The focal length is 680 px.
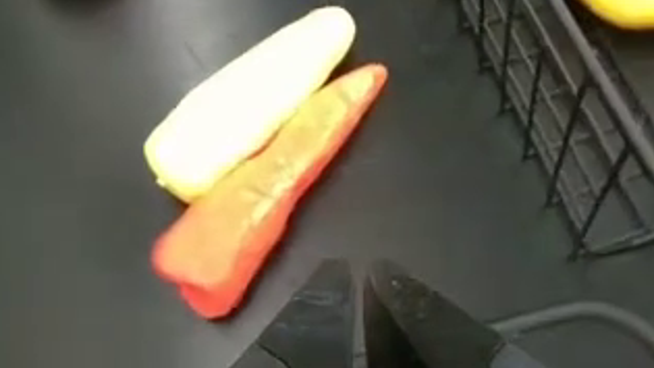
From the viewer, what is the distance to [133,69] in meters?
0.349

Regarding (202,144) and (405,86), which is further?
(405,86)

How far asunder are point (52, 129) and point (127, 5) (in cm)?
8.3

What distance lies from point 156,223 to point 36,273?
59 millimetres

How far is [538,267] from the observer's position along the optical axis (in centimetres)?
29.4

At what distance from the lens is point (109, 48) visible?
356 millimetres

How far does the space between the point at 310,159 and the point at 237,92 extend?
0.044m

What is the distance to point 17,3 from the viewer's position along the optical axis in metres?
0.374

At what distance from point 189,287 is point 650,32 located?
0.255 meters

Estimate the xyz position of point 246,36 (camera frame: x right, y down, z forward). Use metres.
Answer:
(-0.043, -0.077, 0.354)

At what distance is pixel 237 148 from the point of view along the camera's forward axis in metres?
0.293

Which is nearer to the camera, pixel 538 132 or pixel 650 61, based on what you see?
pixel 538 132

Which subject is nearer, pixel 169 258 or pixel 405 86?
pixel 169 258

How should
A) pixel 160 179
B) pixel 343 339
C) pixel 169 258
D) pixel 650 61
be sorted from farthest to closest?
pixel 650 61, pixel 160 179, pixel 169 258, pixel 343 339

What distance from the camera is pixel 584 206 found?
30.5cm

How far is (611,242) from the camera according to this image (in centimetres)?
29.6

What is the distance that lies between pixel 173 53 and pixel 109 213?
9.3 centimetres

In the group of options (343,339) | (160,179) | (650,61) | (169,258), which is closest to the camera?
(343,339)

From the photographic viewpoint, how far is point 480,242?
300 mm

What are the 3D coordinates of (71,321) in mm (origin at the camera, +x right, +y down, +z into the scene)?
(-113, 60, 295)

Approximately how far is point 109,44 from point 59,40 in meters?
0.029

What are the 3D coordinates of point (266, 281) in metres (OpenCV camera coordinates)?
(-0.027, 0.043, 0.297)

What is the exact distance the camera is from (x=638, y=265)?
0.292 metres
